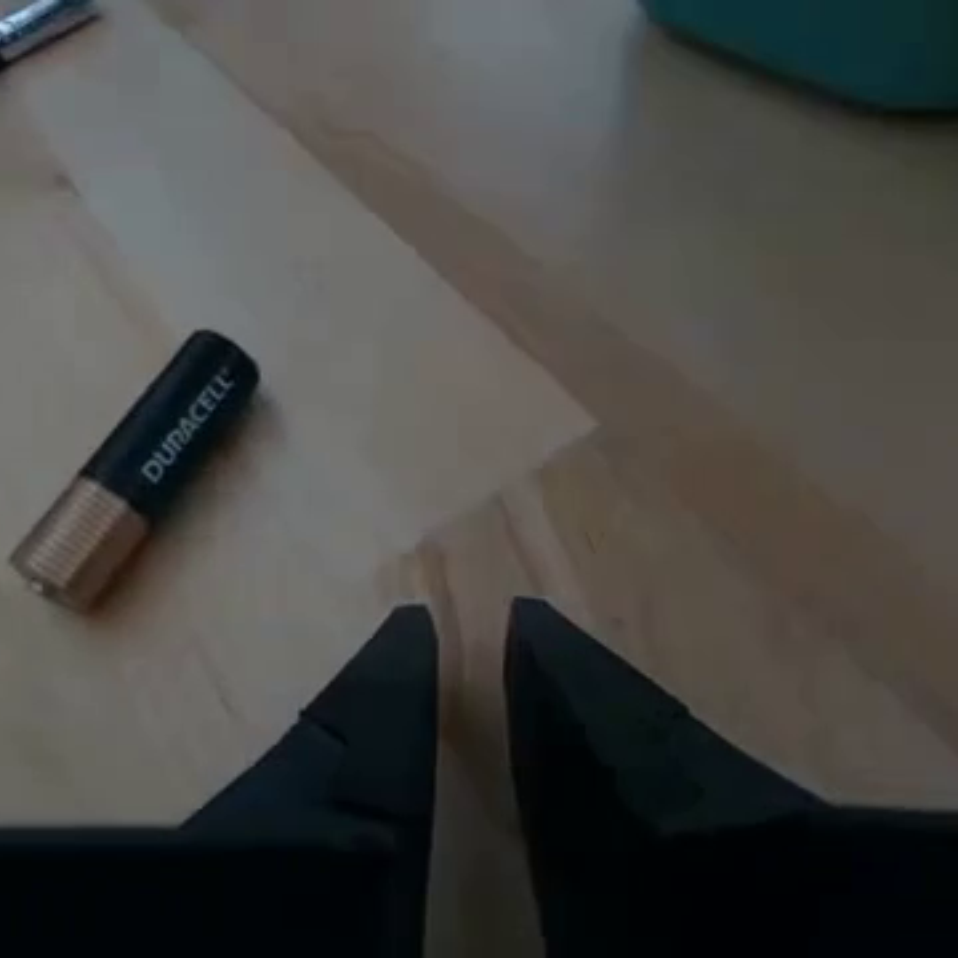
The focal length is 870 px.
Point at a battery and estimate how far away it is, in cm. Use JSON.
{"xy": [126, 488], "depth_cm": 13.0}
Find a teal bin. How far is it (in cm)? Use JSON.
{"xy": [900, 54], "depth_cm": 13.9}
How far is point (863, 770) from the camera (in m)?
0.10
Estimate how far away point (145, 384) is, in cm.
15.9
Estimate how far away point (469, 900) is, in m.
0.10
